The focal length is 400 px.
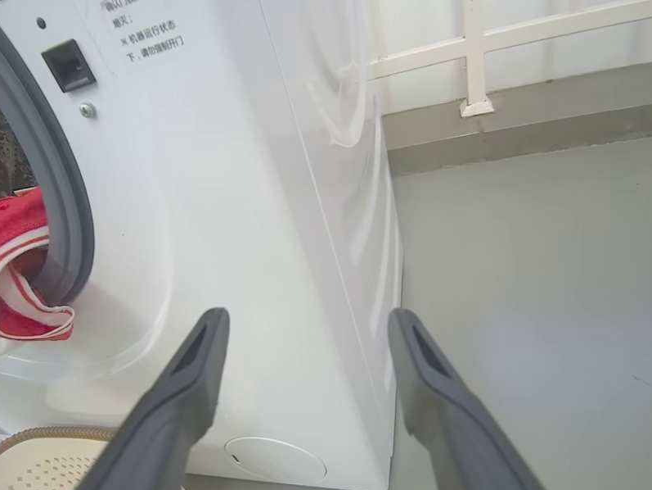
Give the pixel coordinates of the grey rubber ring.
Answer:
(59, 166)

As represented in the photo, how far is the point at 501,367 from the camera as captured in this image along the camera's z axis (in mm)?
499

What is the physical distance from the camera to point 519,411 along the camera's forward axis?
0.447m

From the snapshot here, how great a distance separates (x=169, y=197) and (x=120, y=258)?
0.090 m

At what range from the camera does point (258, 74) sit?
177 millimetres

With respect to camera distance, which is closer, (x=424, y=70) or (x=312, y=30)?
(x=312, y=30)

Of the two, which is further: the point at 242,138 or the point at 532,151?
the point at 532,151

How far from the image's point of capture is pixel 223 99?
16.7cm

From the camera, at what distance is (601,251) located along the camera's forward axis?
1.998ft

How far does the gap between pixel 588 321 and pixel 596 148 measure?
1.491 ft

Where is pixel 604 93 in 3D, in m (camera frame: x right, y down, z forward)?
(0.562, -0.306, 0.850)

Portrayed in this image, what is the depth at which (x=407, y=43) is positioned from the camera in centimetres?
86.0

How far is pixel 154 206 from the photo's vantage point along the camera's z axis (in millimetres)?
220

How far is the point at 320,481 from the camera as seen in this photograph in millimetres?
387

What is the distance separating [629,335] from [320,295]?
44.9cm

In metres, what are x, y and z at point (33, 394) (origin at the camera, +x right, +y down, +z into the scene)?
(-0.301, 0.154, 0.386)

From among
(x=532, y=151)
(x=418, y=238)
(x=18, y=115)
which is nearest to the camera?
(x=18, y=115)

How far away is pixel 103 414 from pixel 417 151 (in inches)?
29.90
